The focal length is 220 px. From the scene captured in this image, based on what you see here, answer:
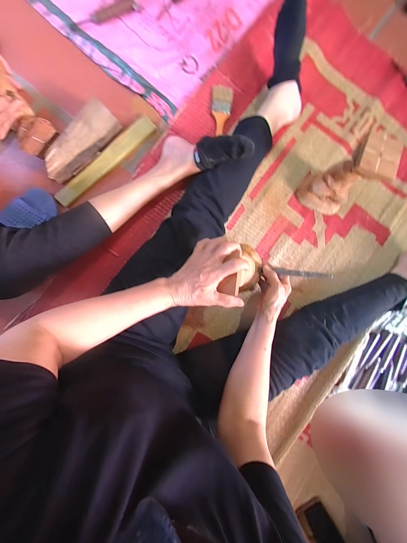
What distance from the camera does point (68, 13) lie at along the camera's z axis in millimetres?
505

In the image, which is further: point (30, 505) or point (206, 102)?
point (206, 102)

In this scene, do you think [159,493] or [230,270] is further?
[230,270]

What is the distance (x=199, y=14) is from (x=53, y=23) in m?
0.336

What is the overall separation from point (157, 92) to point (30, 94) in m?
0.291

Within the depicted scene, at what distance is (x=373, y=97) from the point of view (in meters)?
0.566

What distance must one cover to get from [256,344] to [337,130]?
0.579 metres

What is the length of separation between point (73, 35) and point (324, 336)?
0.884 metres

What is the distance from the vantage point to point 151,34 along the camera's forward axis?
1.718ft

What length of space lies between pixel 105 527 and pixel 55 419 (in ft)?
0.246

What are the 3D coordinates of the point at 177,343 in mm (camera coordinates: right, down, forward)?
(-65, 179, 552)

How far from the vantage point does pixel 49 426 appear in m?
0.158

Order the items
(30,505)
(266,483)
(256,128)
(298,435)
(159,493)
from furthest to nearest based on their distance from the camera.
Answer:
(298,435)
(256,128)
(266,483)
(159,493)
(30,505)

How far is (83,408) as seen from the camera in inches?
7.47

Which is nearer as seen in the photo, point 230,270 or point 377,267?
point 230,270

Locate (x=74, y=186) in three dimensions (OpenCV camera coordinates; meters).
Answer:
(-0.297, -0.195, 0.509)

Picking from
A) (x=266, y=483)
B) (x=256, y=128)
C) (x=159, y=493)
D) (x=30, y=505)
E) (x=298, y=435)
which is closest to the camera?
(x=30, y=505)

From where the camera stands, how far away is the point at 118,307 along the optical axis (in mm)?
331

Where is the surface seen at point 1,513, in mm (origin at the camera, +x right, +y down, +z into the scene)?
(-99, 119, 108)

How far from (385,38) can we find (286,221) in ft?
1.813

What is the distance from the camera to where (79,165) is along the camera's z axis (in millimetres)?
510

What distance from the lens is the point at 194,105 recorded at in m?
0.537

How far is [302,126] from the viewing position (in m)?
0.568
